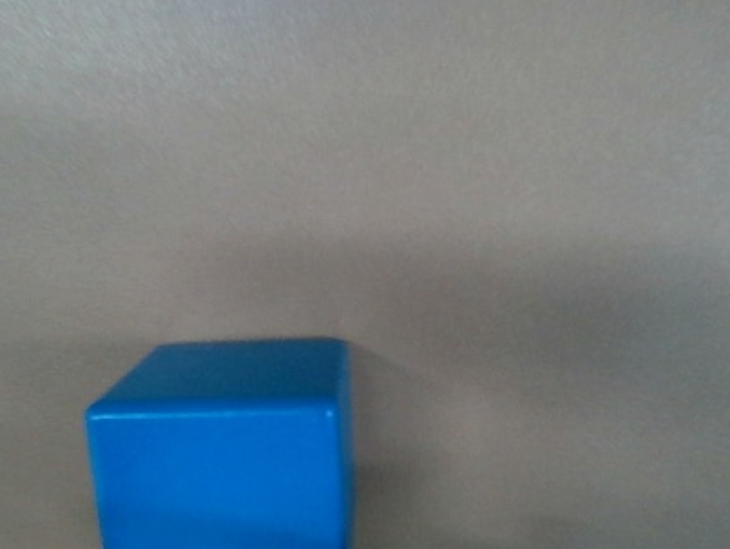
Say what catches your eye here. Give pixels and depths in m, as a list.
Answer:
- bright-blue cube [229,482]: 0.130 m

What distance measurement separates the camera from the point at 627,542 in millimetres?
184

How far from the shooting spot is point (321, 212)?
169 millimetres

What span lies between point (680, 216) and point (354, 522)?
110mm

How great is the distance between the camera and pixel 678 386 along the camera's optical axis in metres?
0.177

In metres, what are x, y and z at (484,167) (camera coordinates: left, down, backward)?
(-0.027, -0.025, -0.167)

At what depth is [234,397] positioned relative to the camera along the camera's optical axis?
0.131 metres

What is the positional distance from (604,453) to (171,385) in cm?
11.0

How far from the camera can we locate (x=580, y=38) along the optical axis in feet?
0.534

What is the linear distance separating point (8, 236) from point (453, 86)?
4.49 inches

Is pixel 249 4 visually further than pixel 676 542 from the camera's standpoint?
No

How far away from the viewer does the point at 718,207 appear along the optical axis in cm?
17.0

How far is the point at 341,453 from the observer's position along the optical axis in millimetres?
136

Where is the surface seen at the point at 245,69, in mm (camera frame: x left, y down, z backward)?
(28, -47, -163)

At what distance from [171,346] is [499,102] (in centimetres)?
9.8

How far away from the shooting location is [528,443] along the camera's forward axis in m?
0.179

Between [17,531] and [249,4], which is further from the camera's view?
[17,531]
